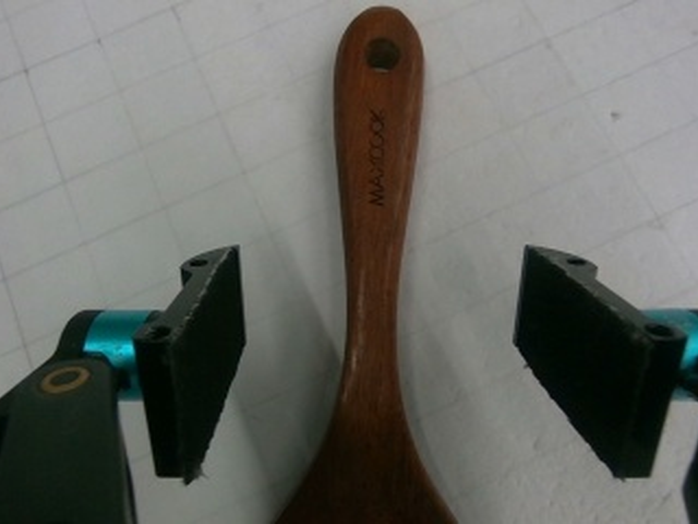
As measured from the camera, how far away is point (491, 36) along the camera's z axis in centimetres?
13.8

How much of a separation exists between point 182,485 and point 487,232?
0.10 metres

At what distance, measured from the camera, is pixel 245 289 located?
0.410ft

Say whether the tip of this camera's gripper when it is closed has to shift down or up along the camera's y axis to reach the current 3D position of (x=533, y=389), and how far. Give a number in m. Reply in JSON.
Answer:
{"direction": "down", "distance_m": 0.025}

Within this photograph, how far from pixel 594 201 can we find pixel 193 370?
0.11 m

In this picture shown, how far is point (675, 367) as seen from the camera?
0.210 feet

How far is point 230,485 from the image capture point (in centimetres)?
11.6

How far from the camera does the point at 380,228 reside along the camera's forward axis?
0.11m

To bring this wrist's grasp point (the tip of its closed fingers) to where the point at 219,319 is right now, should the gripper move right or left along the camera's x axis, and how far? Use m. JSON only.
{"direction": "left", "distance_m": 0.028}

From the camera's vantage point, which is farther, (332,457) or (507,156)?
(507,156)

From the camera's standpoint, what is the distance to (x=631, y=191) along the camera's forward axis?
129 mm

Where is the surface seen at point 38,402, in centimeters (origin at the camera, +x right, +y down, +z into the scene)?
(-3.9, 1.8, 5.8)

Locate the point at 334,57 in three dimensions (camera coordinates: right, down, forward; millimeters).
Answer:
(-4, -59, 137)

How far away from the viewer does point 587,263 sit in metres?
0.09

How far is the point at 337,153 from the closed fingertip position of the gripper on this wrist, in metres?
0.04

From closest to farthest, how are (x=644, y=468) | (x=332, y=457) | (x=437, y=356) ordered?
(x=644, y=468) < (x=332, y=457) < (x=437, y=356)

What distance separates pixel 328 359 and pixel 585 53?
0.368ft

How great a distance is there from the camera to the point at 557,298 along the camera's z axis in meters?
0.08

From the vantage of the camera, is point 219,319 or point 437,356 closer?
point 219,319

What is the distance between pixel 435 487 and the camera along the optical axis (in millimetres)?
105

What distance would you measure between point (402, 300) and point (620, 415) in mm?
61

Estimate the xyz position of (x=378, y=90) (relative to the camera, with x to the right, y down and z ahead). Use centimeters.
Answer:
(0.8, -4.5, 12.3)

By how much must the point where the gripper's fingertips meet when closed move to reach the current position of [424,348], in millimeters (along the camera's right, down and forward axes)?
(14, 16, 9)

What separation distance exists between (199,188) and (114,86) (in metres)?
0.04

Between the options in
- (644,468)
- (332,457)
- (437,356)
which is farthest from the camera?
(437,356)

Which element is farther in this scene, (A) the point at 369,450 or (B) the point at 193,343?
(A) the point at 369,450
